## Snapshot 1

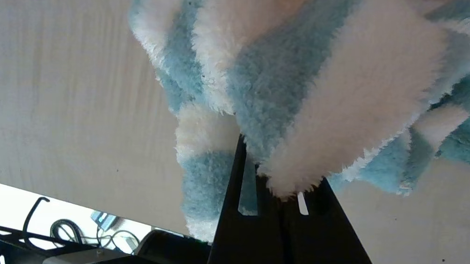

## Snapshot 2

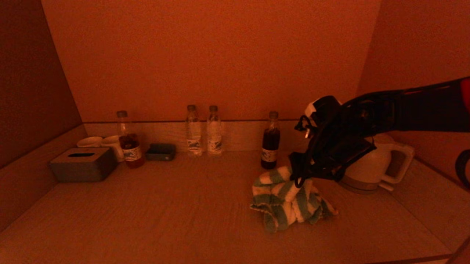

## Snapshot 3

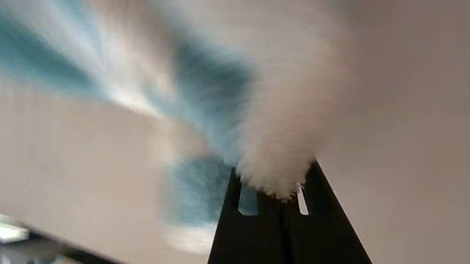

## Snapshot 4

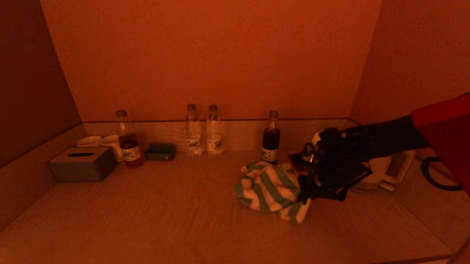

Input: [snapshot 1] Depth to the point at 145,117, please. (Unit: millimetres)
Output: Relative to the camera, the point at 145,117 sits at a depth of 295 mm.
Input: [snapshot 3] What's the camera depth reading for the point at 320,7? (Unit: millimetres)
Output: The point at 320,7 appears at a camera distance of 145 mm.
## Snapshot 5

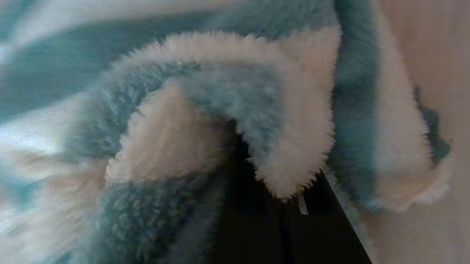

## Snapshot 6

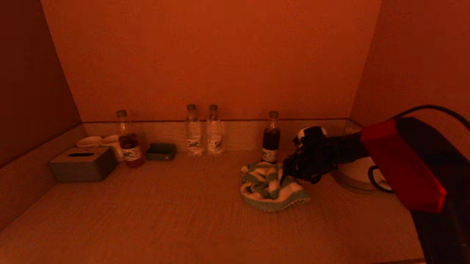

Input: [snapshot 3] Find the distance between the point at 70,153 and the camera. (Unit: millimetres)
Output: The estimated depth of the point at 70,153 from the camera is 245 mm.
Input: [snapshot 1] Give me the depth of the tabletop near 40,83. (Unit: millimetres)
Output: Along the camera's viewing axis, the tabletop near 40,83 is 328 mm out.
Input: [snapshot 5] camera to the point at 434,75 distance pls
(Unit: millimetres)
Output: Looking through the camera, the point at 434,75 is about 121 mm away.
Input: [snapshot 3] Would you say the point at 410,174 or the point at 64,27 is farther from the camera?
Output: Of the point at 410,174 and the point at 64,27, the camera is farther from the point at 64,27.
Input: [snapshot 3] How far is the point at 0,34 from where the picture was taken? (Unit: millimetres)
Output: The depth of the point at 0,34 is 219 mm.
